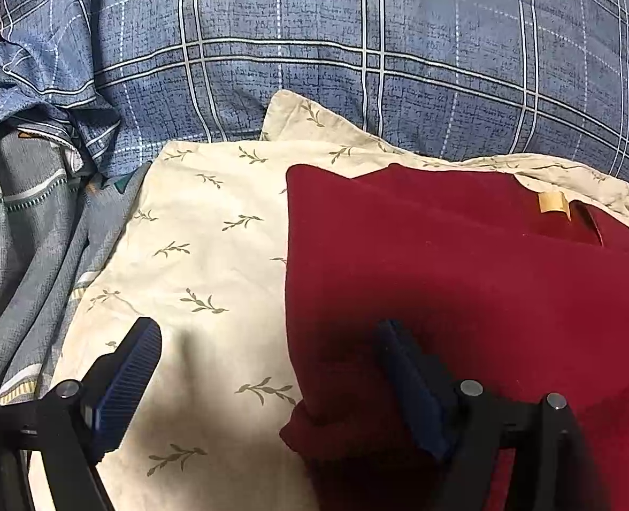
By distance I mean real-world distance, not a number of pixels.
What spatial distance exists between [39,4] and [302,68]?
0.987 ft

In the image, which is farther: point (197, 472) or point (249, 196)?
point (249, 196)

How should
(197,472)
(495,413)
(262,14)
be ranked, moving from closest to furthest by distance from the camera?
(495,413) → (197,472) → (262,14)

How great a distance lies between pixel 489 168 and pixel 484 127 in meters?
0.037

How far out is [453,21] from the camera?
0.204 meters

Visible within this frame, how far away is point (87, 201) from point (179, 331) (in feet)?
0.609

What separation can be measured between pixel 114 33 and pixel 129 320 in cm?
26.5

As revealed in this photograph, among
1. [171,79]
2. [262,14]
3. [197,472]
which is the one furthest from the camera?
[171,79]

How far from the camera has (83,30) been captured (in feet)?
0.607

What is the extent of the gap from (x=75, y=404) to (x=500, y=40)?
34.7cm

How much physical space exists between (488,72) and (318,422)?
0.924ft

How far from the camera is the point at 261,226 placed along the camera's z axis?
20.4 cm

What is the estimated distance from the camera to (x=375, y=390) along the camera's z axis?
12.7cm

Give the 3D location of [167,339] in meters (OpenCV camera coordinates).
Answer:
(-0.064, 0.039, 0.133)

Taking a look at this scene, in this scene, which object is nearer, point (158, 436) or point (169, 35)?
point (158, 436)

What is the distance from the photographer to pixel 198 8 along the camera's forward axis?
0.652ft

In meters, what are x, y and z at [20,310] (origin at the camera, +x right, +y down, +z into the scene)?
(-0.191, 0.041, 0.151)

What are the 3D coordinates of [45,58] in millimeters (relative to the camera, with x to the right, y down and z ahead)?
(-255, -189, 194)

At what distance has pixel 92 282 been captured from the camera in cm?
17.1

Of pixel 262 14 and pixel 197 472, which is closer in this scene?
pixel 197 472

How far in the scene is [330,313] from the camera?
144mm

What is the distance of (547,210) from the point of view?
217 millimetres

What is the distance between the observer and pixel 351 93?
235 millimetres
